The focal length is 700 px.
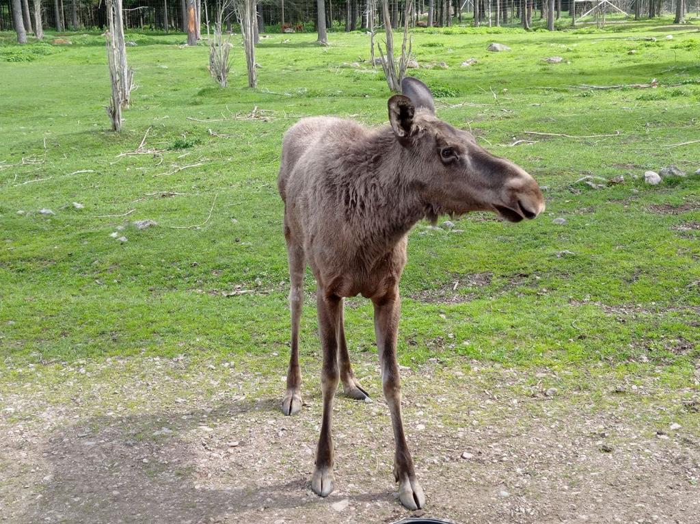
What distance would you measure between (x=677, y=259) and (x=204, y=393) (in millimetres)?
5468

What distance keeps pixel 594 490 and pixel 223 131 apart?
1366 cm

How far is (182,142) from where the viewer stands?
15.6m

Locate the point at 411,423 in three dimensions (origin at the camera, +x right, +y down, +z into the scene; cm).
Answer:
(49, 128, 556)

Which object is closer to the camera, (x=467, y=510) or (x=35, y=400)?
(x=467, y=510)

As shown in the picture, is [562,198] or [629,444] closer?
[629,444]

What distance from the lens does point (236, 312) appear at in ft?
25.3

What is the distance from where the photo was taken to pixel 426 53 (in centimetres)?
3384

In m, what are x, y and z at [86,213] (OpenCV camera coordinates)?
(-4.21, -0.77, 11.19)

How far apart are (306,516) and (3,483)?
2226 mm

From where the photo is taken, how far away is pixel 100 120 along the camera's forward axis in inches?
752

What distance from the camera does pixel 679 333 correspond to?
6.62 meters

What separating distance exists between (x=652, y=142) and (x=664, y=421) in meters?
9.13

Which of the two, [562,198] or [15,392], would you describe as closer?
[15,392]

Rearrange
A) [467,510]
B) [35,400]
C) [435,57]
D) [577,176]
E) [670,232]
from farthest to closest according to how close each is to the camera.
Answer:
[435,57], [577,176], [670,232], [35,400], [467,510]

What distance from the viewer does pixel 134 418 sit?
5.83 meters

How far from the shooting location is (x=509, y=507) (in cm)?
453

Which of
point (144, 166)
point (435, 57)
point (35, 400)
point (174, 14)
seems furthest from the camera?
point (174, 14)

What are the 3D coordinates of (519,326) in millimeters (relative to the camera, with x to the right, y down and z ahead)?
(1694, 644, 6984)

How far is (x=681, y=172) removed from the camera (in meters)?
10.7

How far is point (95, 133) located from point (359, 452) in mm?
13535

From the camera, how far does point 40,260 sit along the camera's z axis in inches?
370

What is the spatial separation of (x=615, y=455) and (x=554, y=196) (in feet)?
19.2
